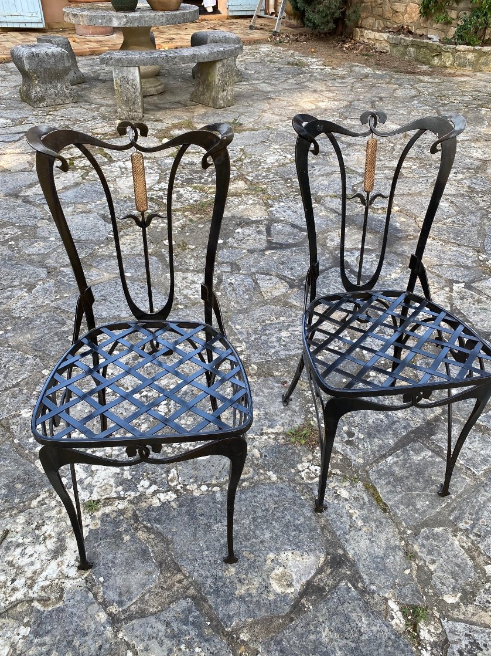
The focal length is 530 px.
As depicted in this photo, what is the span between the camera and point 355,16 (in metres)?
8.02

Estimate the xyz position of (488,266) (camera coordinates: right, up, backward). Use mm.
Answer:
(1365, 347, -2989)

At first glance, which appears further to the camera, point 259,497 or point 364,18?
point 364,18

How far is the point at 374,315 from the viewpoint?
268 centimetres

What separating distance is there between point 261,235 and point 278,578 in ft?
7.22

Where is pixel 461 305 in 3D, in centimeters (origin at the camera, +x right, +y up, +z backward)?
(108, 11, -265)

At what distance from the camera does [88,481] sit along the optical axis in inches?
71.8

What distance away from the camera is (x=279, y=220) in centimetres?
348

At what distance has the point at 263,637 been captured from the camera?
4.62ft

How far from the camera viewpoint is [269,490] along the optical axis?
1.80 m

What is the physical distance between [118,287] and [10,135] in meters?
2.74

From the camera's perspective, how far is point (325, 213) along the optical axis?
139 inches

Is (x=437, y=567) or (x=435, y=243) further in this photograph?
(x=435, y=243)

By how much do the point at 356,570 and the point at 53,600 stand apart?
0.87 m

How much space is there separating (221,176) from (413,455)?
119cm

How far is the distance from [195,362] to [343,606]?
0.80 meters

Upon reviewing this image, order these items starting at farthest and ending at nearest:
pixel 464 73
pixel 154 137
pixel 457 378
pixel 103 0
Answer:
1. pixel 103 0
2. pixel 464 73
3. pixel 154 137
4. pixel 457 378

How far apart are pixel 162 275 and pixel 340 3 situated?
7.04m

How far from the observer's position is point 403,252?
3119 mm

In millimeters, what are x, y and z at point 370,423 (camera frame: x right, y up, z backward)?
(483, -371, -2059)

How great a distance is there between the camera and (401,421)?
81.4 inches

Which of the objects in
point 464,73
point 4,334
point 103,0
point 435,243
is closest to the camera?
point 4,334

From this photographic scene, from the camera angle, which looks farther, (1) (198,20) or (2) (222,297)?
(1) (198,20)
